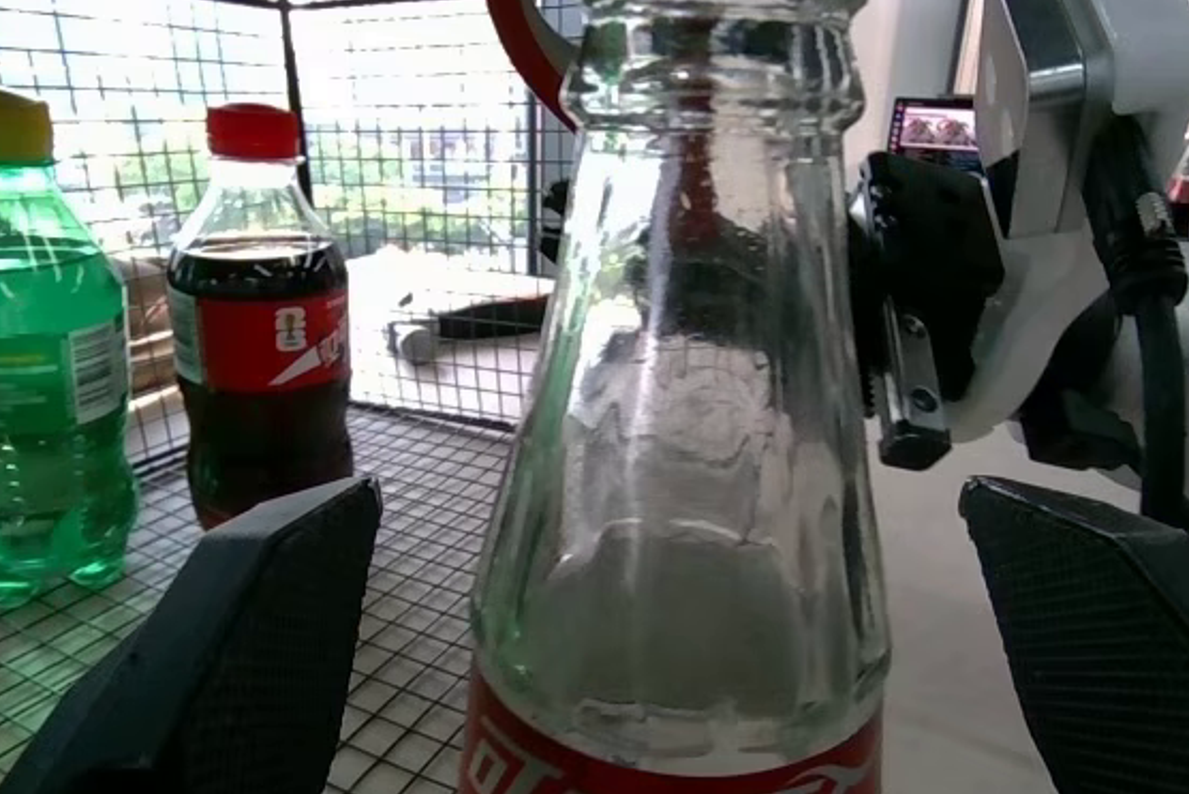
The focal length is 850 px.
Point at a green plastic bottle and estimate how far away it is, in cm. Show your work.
Position in the image: (24, 388)
Opposite edges: (3, 89), (35, 594)
Size in the image = sqrt((35 - 3)^2 + (594 - 89)^2) = 506 px
Physical size ≈ 15.6 cm
Depth = focal length * physical size / size in the image = 850 * 15.6 / 506 = 26.2 cm
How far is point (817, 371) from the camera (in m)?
0.096
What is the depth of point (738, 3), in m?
0.088
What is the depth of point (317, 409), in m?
0.304
